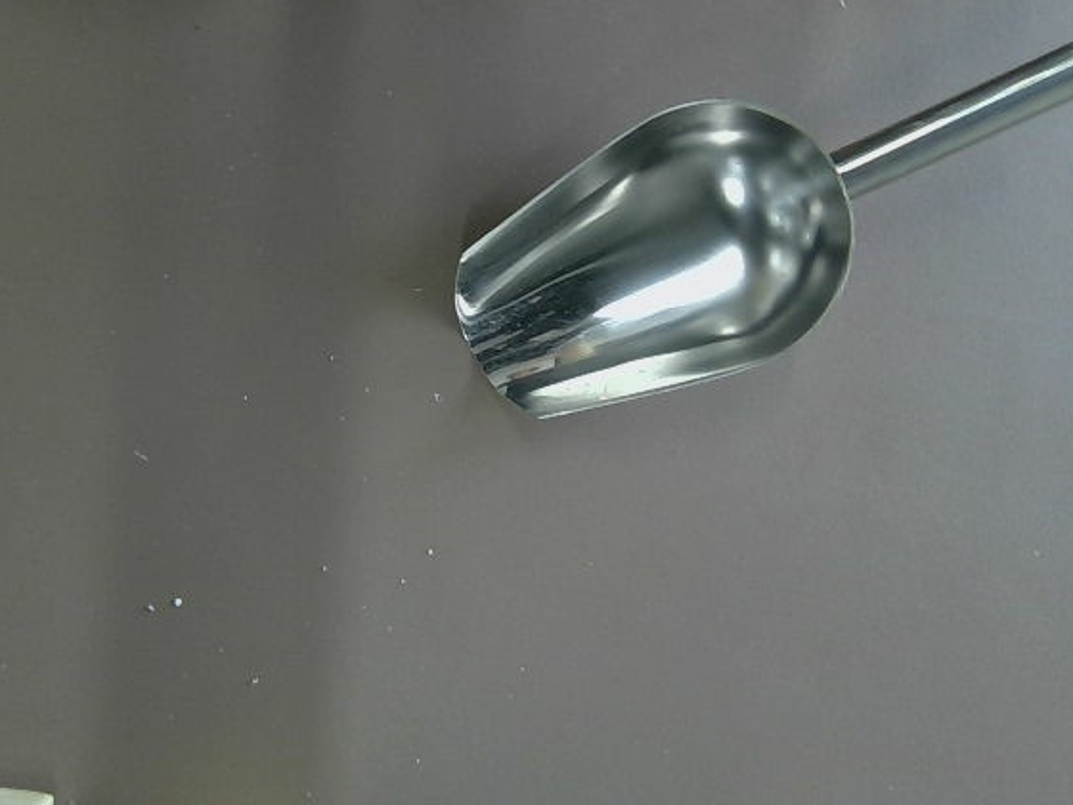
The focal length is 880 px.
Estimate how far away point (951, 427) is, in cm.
36.3
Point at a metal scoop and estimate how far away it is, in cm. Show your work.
Pixel: (670, 278)
Endpoints: (712, 100), (838, 289)
Apparent span = √((838 - 712)² + (289 - 100)²) = 227 px
True span ≈ 8.1 cm
Distance from the camera = focal length · true span / apparent span = 880 · 8.1 / 227 = 31.4 cm
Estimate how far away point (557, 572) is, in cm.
35.9
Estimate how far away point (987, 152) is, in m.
0.36
